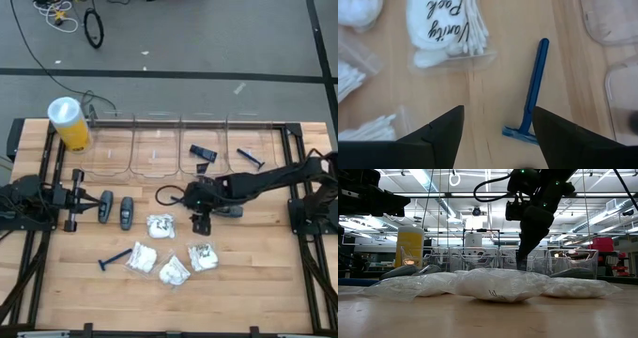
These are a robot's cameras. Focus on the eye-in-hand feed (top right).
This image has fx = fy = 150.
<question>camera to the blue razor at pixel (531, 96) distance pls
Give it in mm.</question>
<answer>159mm</answer>
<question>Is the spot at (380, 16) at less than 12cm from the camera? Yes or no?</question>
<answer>no</answer>
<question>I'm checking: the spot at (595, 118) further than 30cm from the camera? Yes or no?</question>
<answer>no</answer>
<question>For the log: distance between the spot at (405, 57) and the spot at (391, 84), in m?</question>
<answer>0.034m</answer>
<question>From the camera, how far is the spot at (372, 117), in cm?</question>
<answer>16.6cm</answer>
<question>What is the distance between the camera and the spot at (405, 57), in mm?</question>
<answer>174mm</answer>
